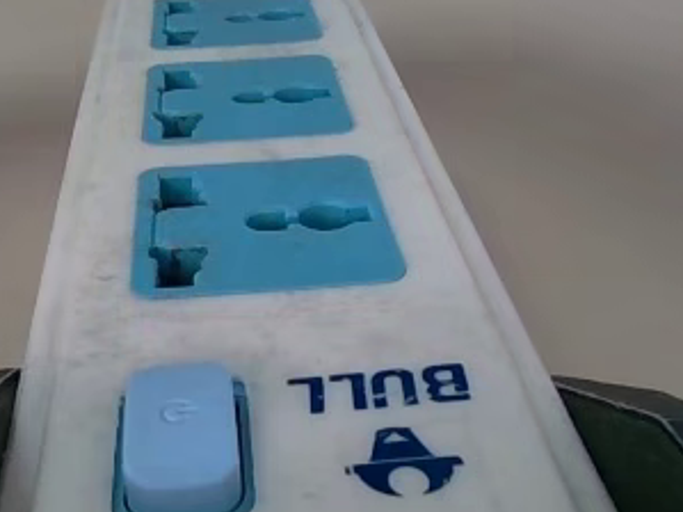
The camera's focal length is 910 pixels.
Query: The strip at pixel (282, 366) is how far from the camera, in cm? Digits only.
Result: 9.3
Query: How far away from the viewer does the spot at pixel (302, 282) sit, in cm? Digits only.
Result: 10.8
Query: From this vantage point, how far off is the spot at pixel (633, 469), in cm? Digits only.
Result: 8.0
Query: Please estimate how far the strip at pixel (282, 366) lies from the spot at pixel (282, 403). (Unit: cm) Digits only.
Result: 0.6
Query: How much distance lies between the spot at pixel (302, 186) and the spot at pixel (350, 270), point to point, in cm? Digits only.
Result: 2.4
